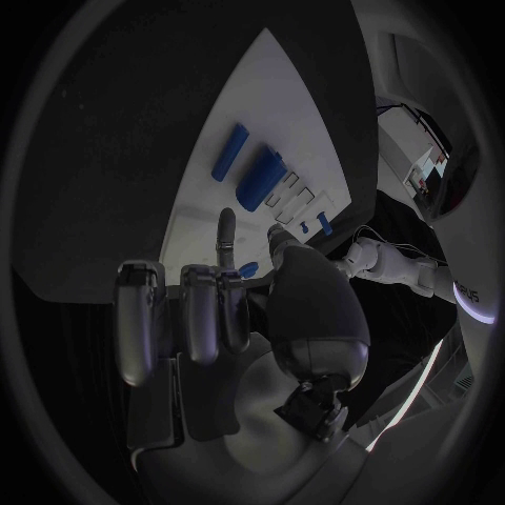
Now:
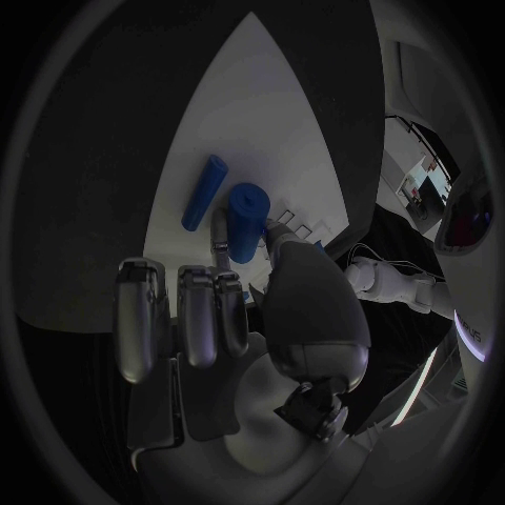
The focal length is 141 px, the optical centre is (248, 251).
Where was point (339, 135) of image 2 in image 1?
[334, 113]
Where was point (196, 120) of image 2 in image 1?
[228, 97]
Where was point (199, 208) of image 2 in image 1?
[227, 161]
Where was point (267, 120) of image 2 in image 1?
[277, 100]
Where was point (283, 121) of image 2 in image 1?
[288, 101]
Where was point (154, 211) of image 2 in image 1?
[189, 165]
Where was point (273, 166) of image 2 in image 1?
[281, 135]
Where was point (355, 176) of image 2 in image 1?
[352, 151]
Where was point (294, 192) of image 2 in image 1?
[298, 159]
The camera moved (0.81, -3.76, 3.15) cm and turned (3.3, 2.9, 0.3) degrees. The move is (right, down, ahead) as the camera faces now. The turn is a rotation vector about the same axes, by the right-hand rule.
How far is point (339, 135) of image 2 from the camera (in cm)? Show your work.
In image 1: (334, 113)
Lens distortion: too large to triangulate
Depth ≈ 10.8 cm
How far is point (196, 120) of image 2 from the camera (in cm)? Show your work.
In image 1: (228, 97)
Lens distortion: too large to triangulate
Depth ≈ 6.5 cm
